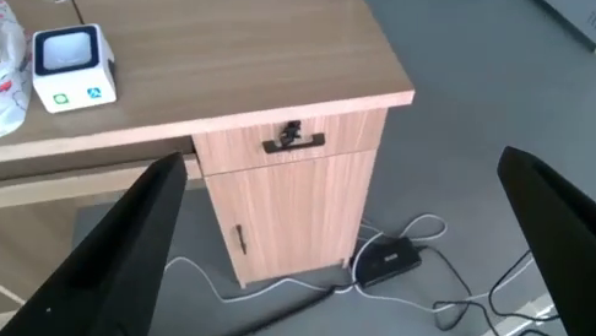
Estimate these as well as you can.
Q1. i need the depth for point [509, 69]
I need it in feet. Tell me briefly.
A1. The depth is 6.2 feet.

Q2. How far back from the lens is point [328, 191]? I need it in feet. Tell me briefly.
A2. 2.6 feet, roughly.

Q3. Could you estimate how far point [85, 213] is from the camera? I need it in feet. Tell me briefly.
A3. About 4.1 feet.

Q4. Can you tell how far point [110, 104] is from the camera? I need it in feet. Tell me briefly.
A4. The depth is 2.0 feet.

Q5. which one is more distant point [433, 60] or point [297, 47]
Tell me briefly.
A5. The farther one is point [433, 60].

Q6. How far is it from point [297, 47] over to point [433, 60]? I need it in feet. Tell me briefly.
A6. About 4.7 feet apart.

Q7. From where this photo was taken, how far away is point [472, 168]? I need it in feet. Tell me briefly.
A7. Point [472, 168] sits about 4.9 feet away.

